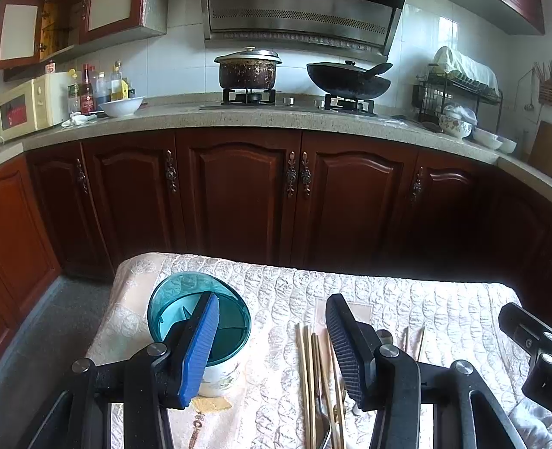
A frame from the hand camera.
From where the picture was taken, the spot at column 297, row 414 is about 274 mm away.
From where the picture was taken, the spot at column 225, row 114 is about 727 mm away.
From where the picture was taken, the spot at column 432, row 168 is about 811 mm away.
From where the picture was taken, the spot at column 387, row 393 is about 59 mm away.
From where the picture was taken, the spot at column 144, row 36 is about 978 mm away.
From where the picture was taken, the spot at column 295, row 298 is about 458 mm away.
